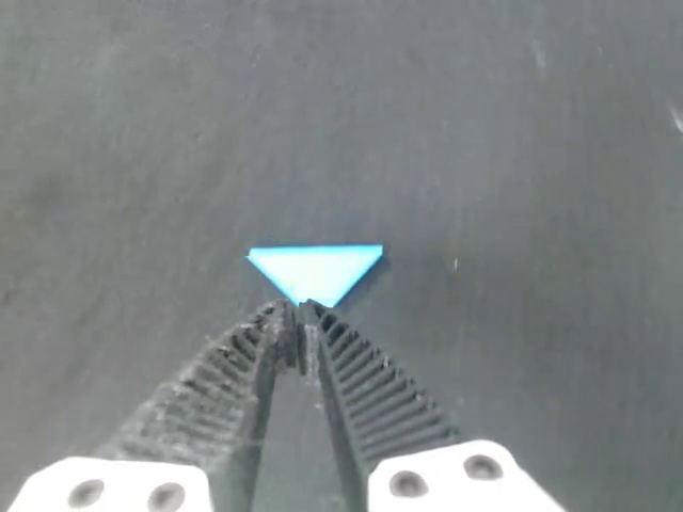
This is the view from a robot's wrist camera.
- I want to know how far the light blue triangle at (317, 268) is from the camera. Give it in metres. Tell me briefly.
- The camera sees the light blue triangle at (317, 268) at a depth of 0.172m.
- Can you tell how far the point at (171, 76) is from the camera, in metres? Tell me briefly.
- From the lens, the point at (171, 76) is about 0.177m away.
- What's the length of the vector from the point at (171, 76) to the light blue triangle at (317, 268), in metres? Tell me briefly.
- distance from the point at (171, 76) to the light blue triangle at (317, 268) is roughly 0.088m
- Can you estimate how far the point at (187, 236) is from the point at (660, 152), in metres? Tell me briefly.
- Between the point at (660, 152) and the point at (187, 236), the distance is 0.184m.
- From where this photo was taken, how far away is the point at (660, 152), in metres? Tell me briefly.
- The range from the camera to the point at (660, 152) is 0.190m.
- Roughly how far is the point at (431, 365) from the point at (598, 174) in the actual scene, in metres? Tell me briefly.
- The distance separating the point at (431, 365) and the point at (598, 174) is roughly 0.098m.
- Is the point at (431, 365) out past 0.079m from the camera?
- Yes.
